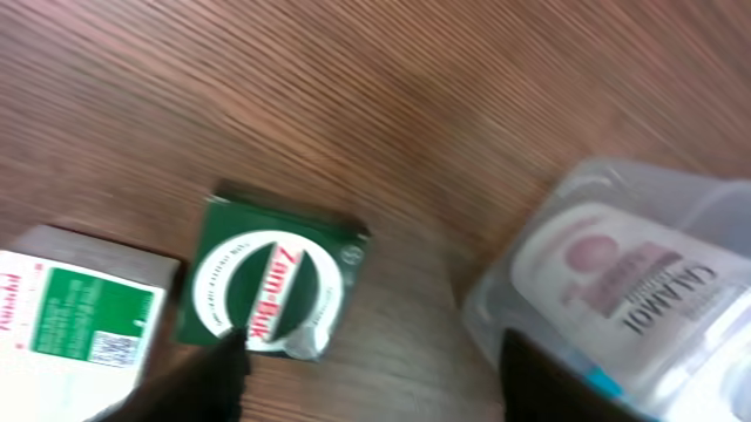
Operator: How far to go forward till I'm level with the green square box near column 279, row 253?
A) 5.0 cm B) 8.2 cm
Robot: A
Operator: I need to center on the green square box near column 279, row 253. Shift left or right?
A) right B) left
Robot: B
